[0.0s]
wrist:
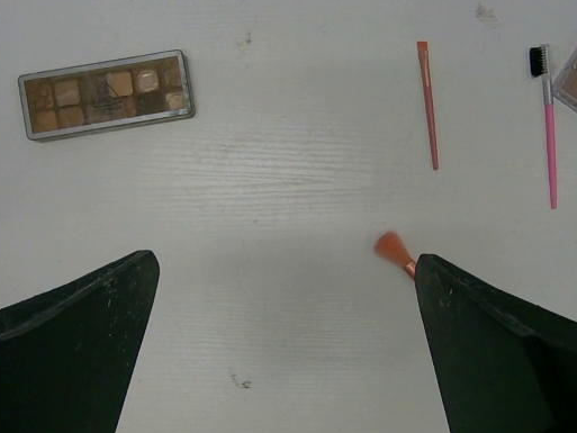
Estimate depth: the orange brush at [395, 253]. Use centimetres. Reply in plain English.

Depth: 34 cm.

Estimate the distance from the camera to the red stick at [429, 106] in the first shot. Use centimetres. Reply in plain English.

35 cm from the camera.

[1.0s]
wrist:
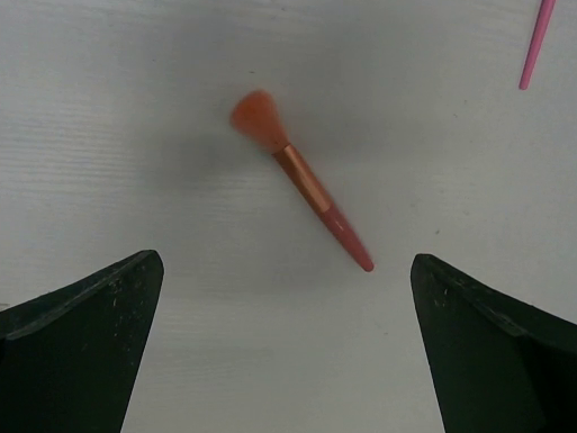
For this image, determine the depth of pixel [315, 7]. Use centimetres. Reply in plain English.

Close to 19 cm.

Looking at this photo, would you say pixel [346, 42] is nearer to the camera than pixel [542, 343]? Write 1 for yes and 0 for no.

0

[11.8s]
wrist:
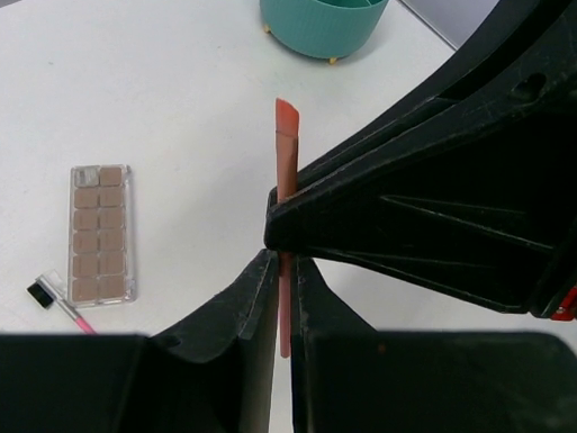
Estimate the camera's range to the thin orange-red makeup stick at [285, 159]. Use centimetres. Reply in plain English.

The camera is 13 cm from the thin orange-red makeup stick at [285, 159].

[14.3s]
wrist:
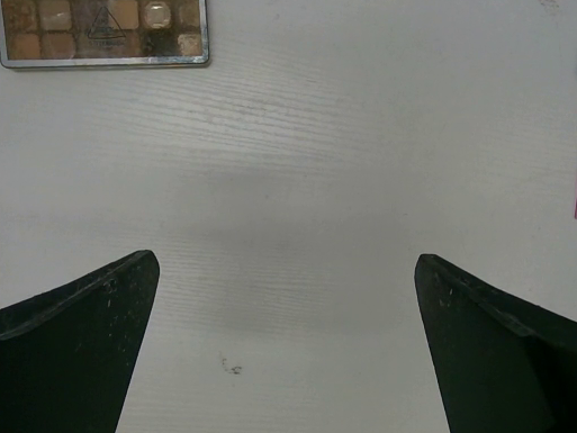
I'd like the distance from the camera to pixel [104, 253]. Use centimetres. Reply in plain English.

30 cm.

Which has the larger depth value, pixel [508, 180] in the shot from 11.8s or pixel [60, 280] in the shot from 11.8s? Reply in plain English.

Pixel [60, 280] in the shot from 11.8s is the farther one.

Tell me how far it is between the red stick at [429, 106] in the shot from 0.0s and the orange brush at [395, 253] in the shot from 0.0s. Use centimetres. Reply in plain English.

About 12 cm apart.

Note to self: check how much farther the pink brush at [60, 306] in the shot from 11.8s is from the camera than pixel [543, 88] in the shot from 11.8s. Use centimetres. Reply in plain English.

Estimated 27 cm.

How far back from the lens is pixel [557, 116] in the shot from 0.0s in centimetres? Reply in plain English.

That's 35 cm.

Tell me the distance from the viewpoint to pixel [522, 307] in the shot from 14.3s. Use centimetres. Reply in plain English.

Approximately 9 cm.

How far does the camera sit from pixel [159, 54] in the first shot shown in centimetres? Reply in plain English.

Depth: 34 cm.

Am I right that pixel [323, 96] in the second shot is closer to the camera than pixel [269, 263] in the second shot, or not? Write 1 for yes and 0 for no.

1

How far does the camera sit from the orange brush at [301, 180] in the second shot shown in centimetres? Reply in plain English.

21 cm from the camera.

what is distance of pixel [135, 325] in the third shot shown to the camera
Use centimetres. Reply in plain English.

I'd estimate 37 cm.

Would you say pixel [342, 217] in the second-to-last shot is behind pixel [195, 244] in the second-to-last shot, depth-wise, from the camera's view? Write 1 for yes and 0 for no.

0

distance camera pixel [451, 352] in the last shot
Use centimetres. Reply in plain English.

Pixel [451, 352] in the last shot sits about 11 cm away.

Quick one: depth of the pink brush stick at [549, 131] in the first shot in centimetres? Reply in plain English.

It's about 34 cm away.

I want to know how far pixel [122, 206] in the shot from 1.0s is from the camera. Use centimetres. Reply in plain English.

21 cm or so.

